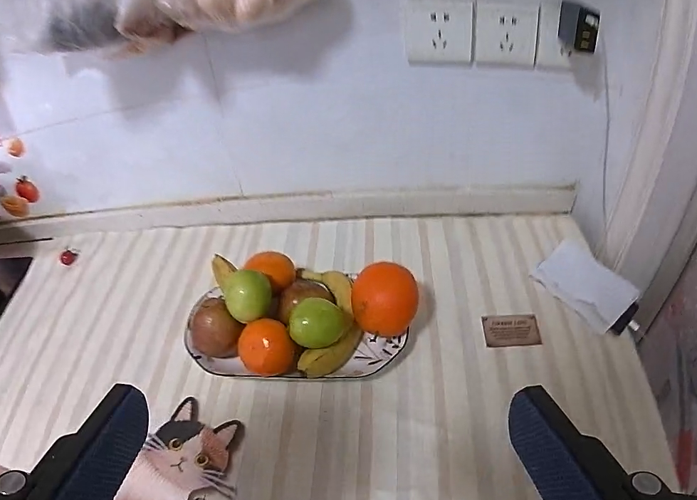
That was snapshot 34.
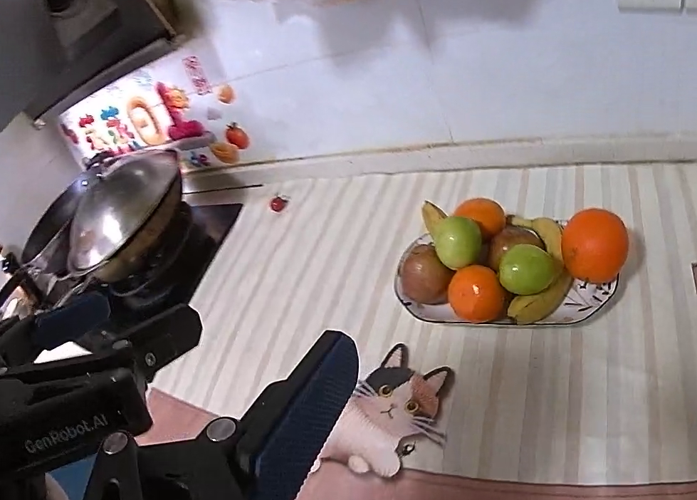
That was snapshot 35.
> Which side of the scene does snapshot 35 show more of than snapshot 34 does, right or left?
left
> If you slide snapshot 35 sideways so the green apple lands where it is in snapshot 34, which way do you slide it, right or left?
left
